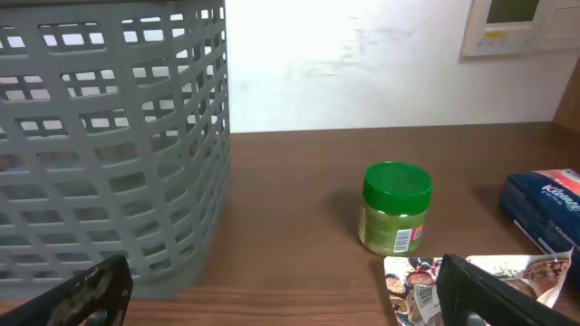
Input: Viewing this photo on a small screen that starts at the top and scrolls down, which of the printed snack packet located at (532,273) or the green-lidded jar comes into view first? Answer in JSON.
Output: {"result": "the green-lidded jar"}
Input: A person stands opposite the camera, facing it. Is 'reach right from the green-lidded jar' the right advice for getting the blue tissue pack? Answer in JSON.
Output: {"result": "no"}
Input: A point further along the ray from the green-lidded jar past the printed snack packet located at (532,273) lies on which side of the printed snack packet located at (532,273), right or left? Answer in JSON.
Output: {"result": "right"}
Input: Coming at the blue tissue pack from the side nearest the gripper: is that from the left or right in the image? Answer in JSON.
Output: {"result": "left"}
Input: After turning this image 90 degrees to the left, is the printed snack packet located at (532,273) in the top or bottom half? Answer in JSON.
Output: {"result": "top"}
